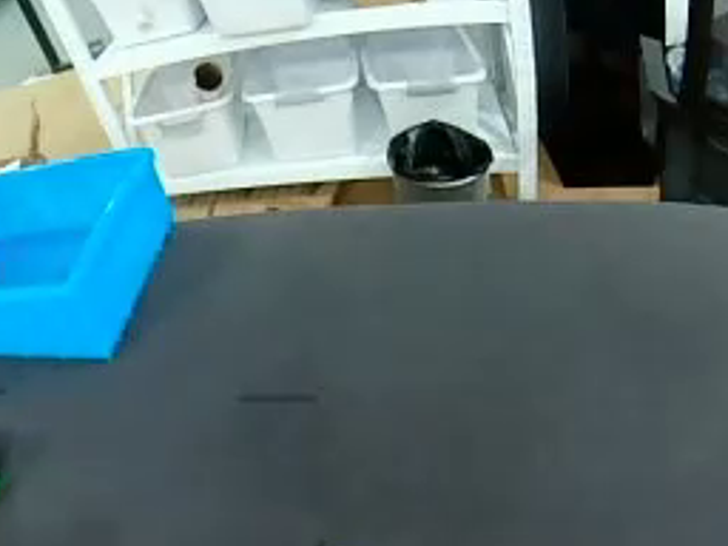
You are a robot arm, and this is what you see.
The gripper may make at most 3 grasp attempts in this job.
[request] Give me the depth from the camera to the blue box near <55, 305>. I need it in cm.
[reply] 33.8 cm
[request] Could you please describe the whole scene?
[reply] A large dark grey surface fills most of the view, with an open bright blue container at its left side. Beyond it are a white shelving unit holding pale plastic bins and a waste bin with a black liner. The upper right corner is dark and cluttered.
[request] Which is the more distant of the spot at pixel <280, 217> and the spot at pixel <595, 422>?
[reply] the spot at pixel <280, 217>
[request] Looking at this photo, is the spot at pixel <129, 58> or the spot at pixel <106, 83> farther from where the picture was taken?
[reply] the spot at pixel <106, 83>
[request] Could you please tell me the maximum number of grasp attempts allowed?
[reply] The maximum is 3 grasp attempts.
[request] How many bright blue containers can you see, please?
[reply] Just one.
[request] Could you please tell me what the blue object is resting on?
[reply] It is resting on a large, dark grey surface that looks like a tabletop.
